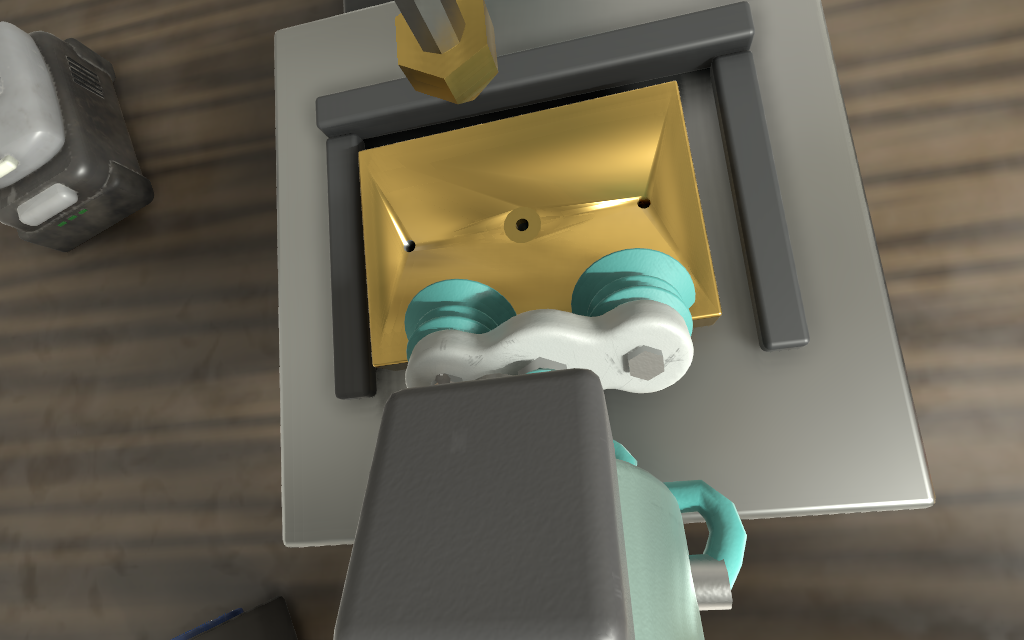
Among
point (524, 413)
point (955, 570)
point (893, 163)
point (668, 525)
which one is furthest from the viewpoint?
point (893, 163)

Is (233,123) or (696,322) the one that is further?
(233,123)

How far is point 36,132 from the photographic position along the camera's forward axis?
1.018ft

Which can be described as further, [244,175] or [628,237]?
[244,175]

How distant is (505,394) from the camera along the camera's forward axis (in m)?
0.076

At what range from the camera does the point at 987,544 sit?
0.787 ft

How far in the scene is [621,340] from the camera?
0.420 ft

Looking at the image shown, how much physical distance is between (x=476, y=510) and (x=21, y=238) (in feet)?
1.364

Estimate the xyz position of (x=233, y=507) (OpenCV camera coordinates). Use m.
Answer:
(-0.157, 0.106, 0.315)

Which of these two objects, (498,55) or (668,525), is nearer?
(668,525)

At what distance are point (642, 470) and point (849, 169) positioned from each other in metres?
0.121

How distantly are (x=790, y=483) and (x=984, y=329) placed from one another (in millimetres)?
177

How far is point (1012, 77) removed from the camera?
0.269m

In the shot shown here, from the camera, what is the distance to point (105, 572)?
1.066 feet

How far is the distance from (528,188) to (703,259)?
5.4cm

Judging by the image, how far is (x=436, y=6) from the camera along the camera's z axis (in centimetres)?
7.5

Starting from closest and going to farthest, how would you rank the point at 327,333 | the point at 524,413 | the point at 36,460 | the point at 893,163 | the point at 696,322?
the point at 524,413, the point at 696,322, the point at 327,333, the point at 893,163, the point at 36,460

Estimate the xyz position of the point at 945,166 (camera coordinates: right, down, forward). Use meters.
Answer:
(0.208, -0.074, 0.268)

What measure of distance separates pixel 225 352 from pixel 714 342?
28.6 centimetres

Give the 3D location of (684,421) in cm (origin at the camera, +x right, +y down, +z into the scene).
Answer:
(4.9, 2.9, 16.0)

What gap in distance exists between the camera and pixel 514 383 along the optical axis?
7.7 centimetres

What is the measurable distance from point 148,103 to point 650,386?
15.89 inches

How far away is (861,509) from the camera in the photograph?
14.8cm
